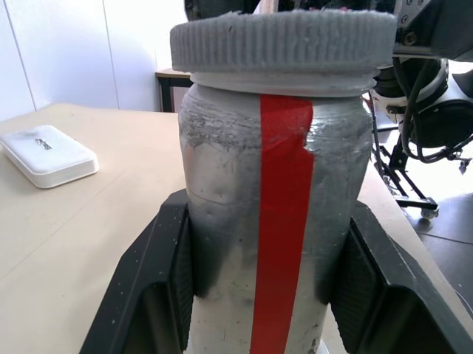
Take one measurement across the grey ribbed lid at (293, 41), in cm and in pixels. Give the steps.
True size ≈ 4.6 cm
Endpoints: (171, 44), (394, 39)
Apparent size = √((394 - 171)² + (44 - 39)²) = 223 px
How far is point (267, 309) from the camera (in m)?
0.07
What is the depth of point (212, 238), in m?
0.07
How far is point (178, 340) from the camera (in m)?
0.07
